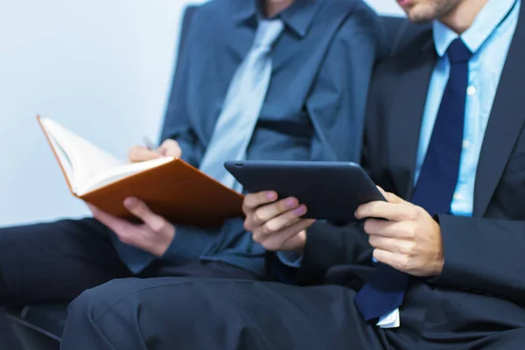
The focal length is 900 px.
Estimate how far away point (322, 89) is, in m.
1.566
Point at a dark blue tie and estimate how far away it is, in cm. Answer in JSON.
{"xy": [429, 183], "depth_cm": 136.2}
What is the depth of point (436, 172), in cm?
135.7
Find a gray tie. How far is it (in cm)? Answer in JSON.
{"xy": [242, 105], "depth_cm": 160.1}
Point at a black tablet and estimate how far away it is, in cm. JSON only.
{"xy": [311, 185], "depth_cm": 122.0}
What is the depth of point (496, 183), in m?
1.299
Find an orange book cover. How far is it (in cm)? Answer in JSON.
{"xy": [166, 193], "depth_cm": 136.8}
